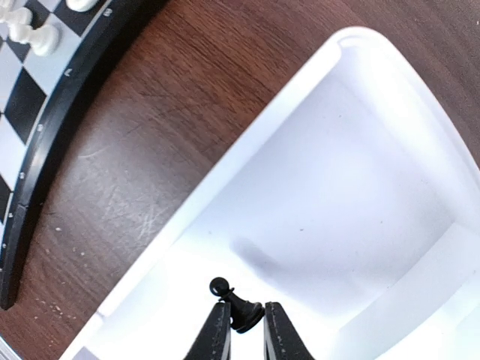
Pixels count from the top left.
the white compartmented tray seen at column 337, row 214 left-right offset relative to the gripper: Right by 1.5 in.
tip-to-board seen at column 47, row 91 offset: Left by 3.7 in, up by 3.5 in, forward by 1.5 in.
in-hand camera vertical offset from the gripper axis to the white compartmented tray: Up by 1.2 in.
estimated depth of the black pawn: 3.4 in.
forward reach from the fingertips to the white compartmented tray: 1.0 in.
